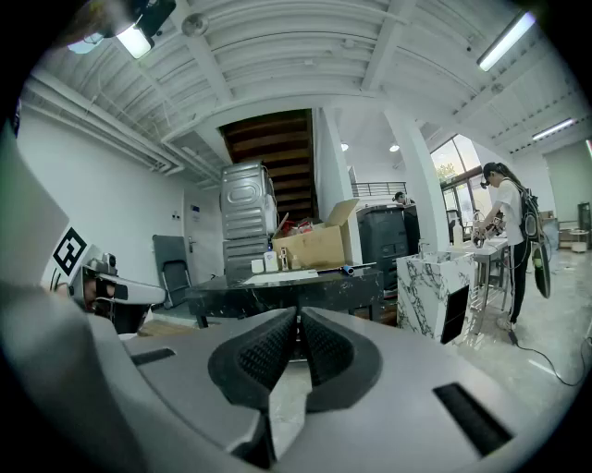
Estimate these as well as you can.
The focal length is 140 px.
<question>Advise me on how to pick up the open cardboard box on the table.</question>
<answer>Support it from underneath and keep it upright so that nothing falls out of the open top.</answer>
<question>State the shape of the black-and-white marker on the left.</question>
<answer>Square, seen tilted like a diamond</answer>
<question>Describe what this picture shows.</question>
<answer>A fisheye view past a gripper's jaws shows a bright white room with a dark table holding an open cardboard box, and a person standing at a counter on the right.</answer>
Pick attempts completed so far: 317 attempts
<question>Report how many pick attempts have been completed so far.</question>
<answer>So far, 317 pick attempts have been completed.</answer>
<question>Report the depth value at the point seen at (349, 271).</question>
<answer>Approximately 2.1ft</answer>
